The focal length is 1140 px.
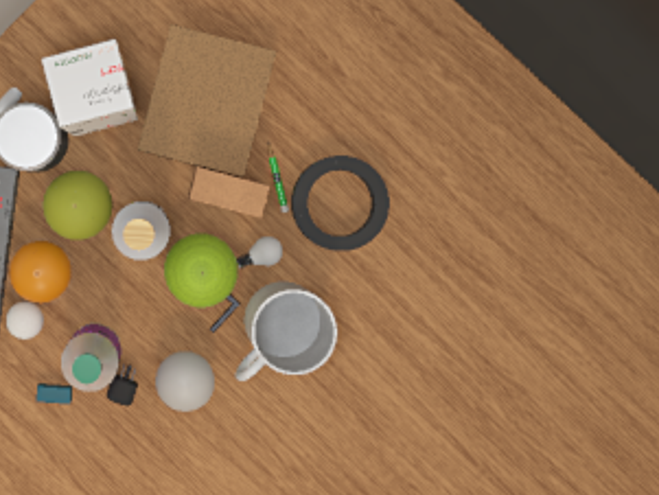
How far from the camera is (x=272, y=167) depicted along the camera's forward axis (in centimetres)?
132.0

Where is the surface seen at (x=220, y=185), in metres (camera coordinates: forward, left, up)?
(1.245, 0.118, 0.067)

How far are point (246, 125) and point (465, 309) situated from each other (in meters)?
0.330

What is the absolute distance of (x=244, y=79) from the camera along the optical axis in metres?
1.286

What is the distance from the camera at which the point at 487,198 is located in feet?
4.476

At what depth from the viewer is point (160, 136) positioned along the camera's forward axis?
1276 millimetres

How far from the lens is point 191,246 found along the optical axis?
1.254m

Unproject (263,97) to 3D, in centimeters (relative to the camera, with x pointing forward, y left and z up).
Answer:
(129.0, 7.2, 16.9)

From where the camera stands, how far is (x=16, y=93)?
1.266 m

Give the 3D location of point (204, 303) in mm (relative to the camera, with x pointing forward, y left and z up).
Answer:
(1264, 137, -62)

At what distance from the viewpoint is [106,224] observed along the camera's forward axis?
4.142ft

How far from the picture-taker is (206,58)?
1.279 meters

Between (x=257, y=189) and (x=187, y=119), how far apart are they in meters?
0.118

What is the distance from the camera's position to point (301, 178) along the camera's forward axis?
4.294ft
